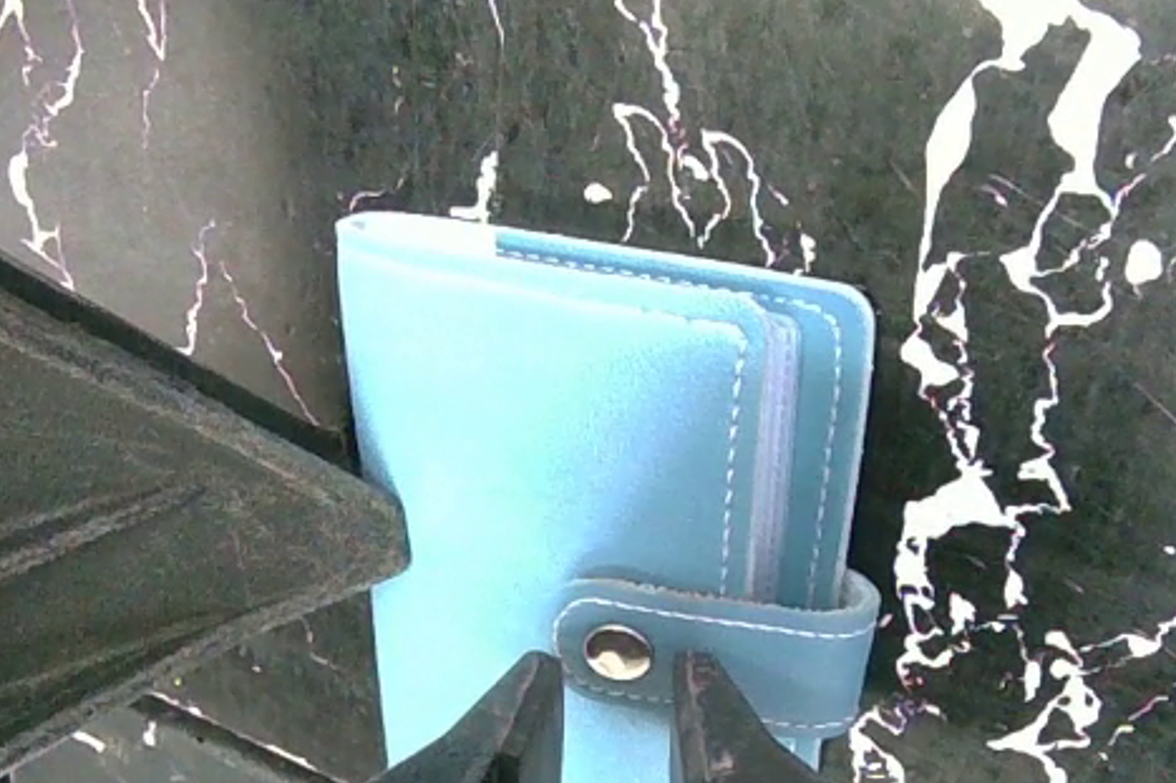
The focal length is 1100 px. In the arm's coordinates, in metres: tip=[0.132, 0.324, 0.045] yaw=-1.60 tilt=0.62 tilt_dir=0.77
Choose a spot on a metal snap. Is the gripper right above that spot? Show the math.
Metal snap: pixel (615, 648)
Where the gripper would land: (640, 644)
Error right in the picture ≈ -0.005 m
Error up in the picture ≈ -0.002 m
Picture right, in the arm's axes = (cos(yaw), sin(yaw)) = (cos(-1.60), sin(-1.60)) = (-0.029, -1.000)
Picture up, in the arm's axes = (-sin(yaw), cos(yaw)) = (1.000, -0.029)
Move = error right · picture right + error up · picture up = -0.005 · (-0.029, -1.000) + (-0.002) · (1.000, -0.029) = (-0.002, 0.005) m
New position = tip + move = (0.132, 0.324) + (-0.002, 0.005) = (0.130, 0.329) m
Length of the move = √((-0.002)² + 0.005²) = 0.005 m
Lined up (within 0.02 m)? 0.005 < 0.02, so yes
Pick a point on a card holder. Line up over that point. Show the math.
Card holder: pixel (608, 391)
Where the gripper would land: (640, 644)
Error right in the picture ≈ -0.006 m
Error up in the picture ≈ 0.036 m
Picture right, in the arm's axes = (cos(yaw), sin(yaw)) = (cos(-1.60), sin(-1.60)) = (-0.029, -1.000)
Picture up, in the arm's axes = (-sin(yaw), cos(yaw)) = (1.000, -0.029)
Move = error right · picture right + error up · picture up = -0.006 · (-0.029, -1.000) + 0.036 · (1.000, -0.029) = (0.036, 0.005) m
New position = tip + move = (0.132, 0.324) + (0.036, 0.005) = (0.168, 0.329) m
Length of the move = √(0.036² + 0.005²) = 0.036 m
Lined up before moving (within 0.02 m)? 0.036 ≥ 0.02, so no
